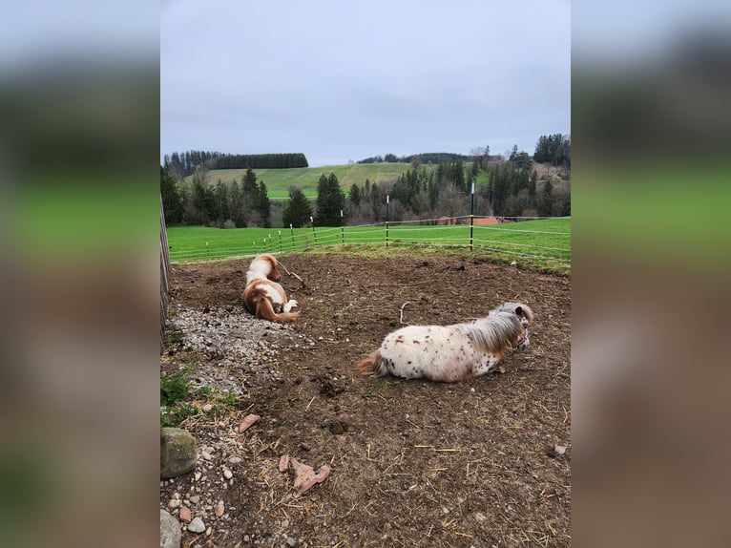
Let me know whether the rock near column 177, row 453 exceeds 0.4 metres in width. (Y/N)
N

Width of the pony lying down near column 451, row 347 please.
I'd estimate 0.40 metres.

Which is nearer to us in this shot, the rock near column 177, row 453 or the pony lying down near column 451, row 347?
Should be the rock.

